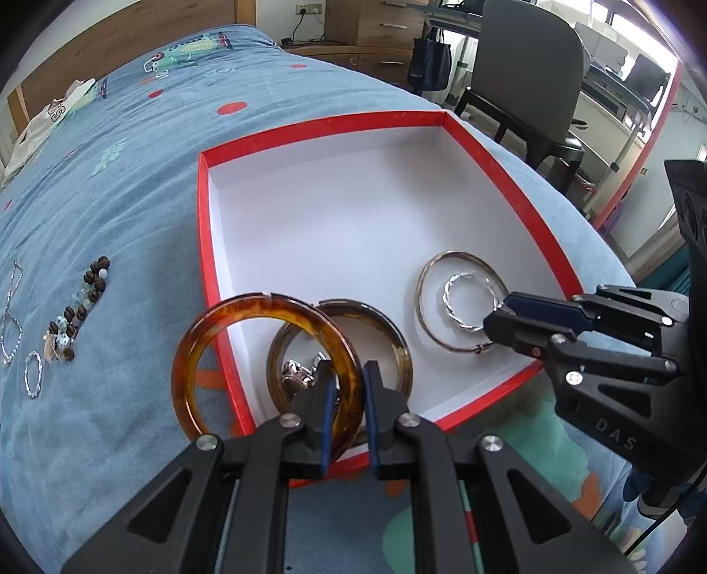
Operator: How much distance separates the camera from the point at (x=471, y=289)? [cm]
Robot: Estimated at 16.1 cm.
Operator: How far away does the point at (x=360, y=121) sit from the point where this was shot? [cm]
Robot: The point at (x=360, y=121) sits about 17.6 cm away.
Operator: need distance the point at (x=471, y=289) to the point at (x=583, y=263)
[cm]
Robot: Roughly 14.2 cm.
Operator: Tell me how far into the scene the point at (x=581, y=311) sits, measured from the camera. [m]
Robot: Its depth is about 0.106 m.
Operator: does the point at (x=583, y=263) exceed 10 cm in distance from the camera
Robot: Yes
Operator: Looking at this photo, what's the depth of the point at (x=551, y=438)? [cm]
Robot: That's 11.0 cm.
